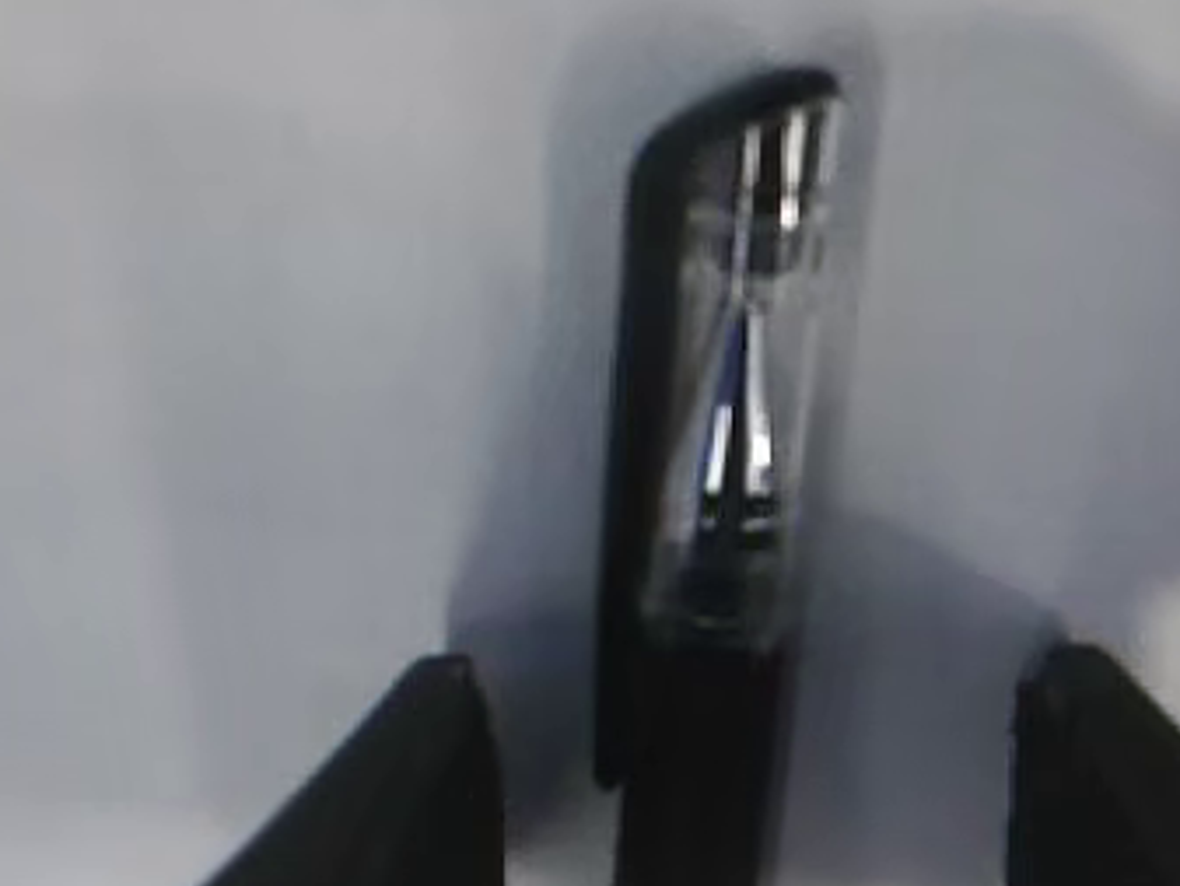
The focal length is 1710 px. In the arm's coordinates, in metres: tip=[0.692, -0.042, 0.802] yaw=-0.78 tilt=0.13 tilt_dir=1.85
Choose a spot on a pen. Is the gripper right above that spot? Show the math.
Pen: pixel (726, 478)
Going straight down, the gripper lands at: (741, 699)
Gap right in the picture ≈ -0.001 m
Gap up in the picture ≈ 0.018 m
Picture right, in the arm's axes = (cos(yaw), sin(yaw)) = (cos(-0.78), sin(-0.78)) = (0.711, -0.703)
Picture up, in the arm's axes = (-sin(yaw), cos(yaw)) = (0.703, 0.711)
Move = gap right × picture right + gap up × picture up = -0.001 × (0.711, -0.703) + 0.018 × (0.703, 0.711) = (0.012, 0.014) m
Target = tip + move = (0.692, -0.042) + (0.012, 0.014) = (0.704, -0.028) m
Length of the move = √(0.012² + 0.014²) = 0.018 m
Lined up (within 0.02 m)? 0.018 < 0.02, so yes
